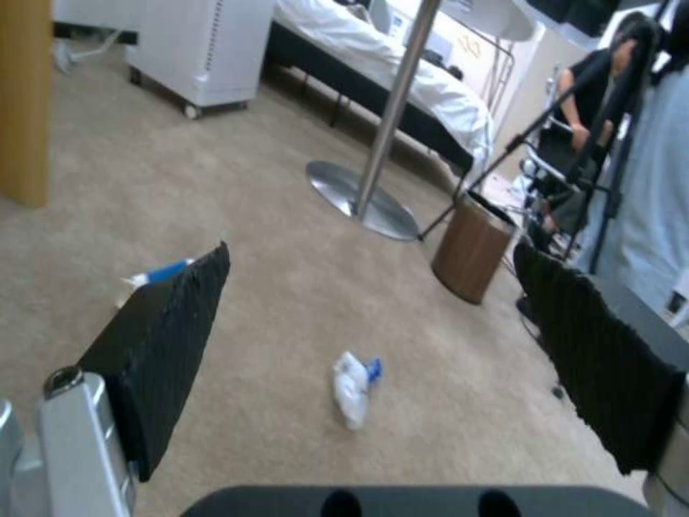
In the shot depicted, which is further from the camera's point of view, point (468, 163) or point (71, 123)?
point (468, 163)

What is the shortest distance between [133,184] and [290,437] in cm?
62.8

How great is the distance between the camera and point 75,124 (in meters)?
0.925

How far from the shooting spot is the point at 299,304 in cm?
79.6

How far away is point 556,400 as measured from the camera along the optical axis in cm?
101.1

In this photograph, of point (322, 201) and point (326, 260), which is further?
point (322, 201)

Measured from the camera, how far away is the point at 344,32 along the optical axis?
7.536 feet

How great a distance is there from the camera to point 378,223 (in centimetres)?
140.4

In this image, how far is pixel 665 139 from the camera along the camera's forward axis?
1009mm

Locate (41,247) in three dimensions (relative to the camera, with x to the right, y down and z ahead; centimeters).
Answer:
(-51.9, -1.2, 58.8)

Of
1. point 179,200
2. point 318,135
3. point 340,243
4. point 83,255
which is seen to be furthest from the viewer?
point 318,135

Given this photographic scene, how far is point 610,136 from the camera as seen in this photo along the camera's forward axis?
114.7 cm

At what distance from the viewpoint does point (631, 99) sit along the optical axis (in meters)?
1.071

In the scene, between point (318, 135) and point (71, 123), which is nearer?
point (71, 123)

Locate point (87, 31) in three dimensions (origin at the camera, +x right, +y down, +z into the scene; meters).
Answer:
(-1.106, -0.726, 1.482)

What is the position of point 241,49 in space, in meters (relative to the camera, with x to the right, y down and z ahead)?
(-0.440, -0.656, 1.464)

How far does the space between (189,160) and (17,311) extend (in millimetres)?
648

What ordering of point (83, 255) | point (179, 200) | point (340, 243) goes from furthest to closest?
1. point (340, 243)
2. point (179, 200)
3. point (83, 255)

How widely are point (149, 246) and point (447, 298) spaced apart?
2.968 feet

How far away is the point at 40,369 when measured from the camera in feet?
1.470

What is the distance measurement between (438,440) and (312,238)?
0.573 metres

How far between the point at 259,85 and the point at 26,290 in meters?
2.050

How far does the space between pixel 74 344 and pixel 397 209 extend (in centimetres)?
134.9
